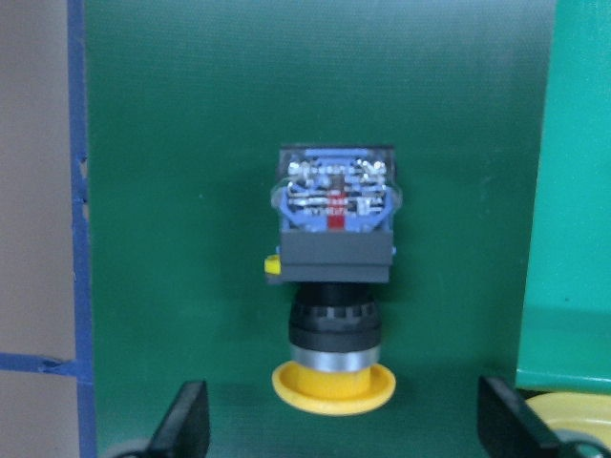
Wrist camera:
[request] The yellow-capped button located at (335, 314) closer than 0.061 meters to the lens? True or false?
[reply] False.
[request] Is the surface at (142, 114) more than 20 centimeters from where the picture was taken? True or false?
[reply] False.
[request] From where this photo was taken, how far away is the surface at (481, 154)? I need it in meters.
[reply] Roughly 0.143 meters from the viewpoint.
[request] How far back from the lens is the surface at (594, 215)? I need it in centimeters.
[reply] Roughly 21.4 centimeters.
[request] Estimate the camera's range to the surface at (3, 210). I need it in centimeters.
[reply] It's about 22.6 centimeters away.
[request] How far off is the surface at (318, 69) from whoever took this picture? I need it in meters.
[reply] I'd say 0.141 meters.
